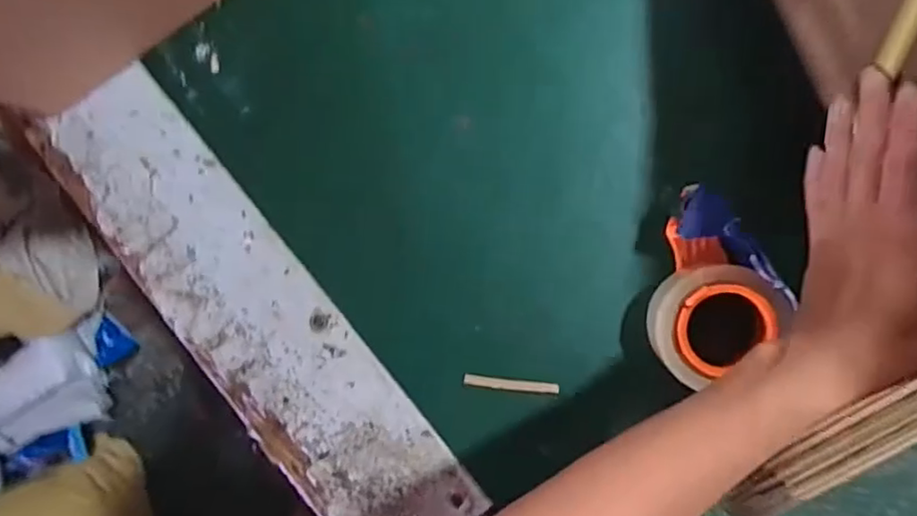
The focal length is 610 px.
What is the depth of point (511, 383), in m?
0.554
